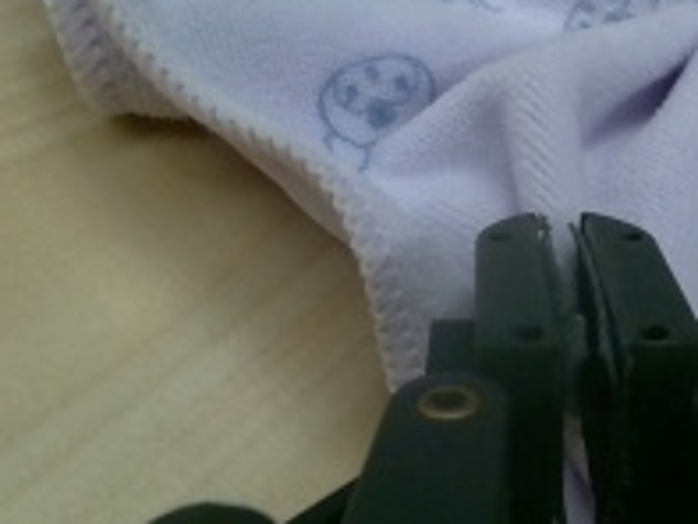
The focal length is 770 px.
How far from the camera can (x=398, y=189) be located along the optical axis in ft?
0.399

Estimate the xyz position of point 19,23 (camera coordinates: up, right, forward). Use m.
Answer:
(0.041, -0.056, 0.142)

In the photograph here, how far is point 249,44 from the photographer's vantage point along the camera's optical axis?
4.68 inches

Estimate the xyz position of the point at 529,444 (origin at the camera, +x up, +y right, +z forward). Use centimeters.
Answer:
(-1.8, 1.8, 7.6)

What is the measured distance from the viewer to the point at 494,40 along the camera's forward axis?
5.73 inches

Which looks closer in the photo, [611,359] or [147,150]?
[611,359]

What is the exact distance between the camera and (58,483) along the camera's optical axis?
10.9cm

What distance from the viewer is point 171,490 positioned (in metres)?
0.111

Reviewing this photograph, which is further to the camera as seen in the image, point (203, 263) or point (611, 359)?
point (203, 263)

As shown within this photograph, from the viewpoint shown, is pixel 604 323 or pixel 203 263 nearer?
pixel 604 323

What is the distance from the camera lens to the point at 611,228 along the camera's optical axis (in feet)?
0.314

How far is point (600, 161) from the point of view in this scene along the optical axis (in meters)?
0.133

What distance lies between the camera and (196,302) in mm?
125

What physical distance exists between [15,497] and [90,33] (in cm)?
6.1

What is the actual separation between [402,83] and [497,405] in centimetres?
7.9

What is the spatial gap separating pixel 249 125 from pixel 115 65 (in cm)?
2.4

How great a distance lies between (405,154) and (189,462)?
5.6 cm

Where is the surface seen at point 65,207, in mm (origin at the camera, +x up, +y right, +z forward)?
(9, -43, 128)

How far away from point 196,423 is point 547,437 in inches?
2.28

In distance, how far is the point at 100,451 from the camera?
4.41 inches
